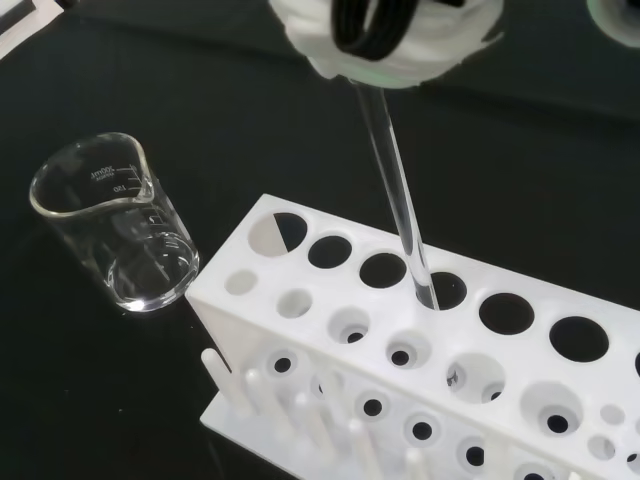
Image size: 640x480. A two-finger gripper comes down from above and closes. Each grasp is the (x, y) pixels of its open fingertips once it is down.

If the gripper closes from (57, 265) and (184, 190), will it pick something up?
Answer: Yes

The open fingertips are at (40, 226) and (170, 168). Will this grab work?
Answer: Yes

